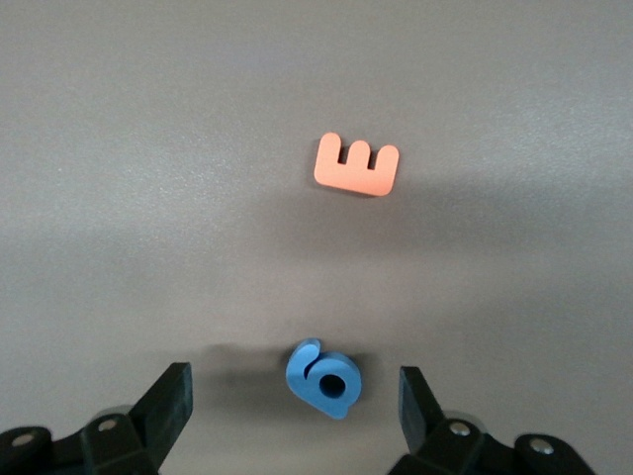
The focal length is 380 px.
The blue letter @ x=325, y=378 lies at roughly 16.7 cm from the camera.
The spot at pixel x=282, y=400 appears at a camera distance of 17.1 cm.
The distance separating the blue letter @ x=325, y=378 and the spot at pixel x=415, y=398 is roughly 5.2 cm.
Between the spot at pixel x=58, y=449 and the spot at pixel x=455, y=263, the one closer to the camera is the spot at pixel x=58, y=449.
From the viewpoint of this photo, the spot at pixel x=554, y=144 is 15.8 cm away.
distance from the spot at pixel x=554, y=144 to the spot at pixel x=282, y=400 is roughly 16.0 cm
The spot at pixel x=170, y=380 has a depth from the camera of 13.5 cm.
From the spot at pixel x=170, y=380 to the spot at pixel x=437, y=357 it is 11.0 cm.
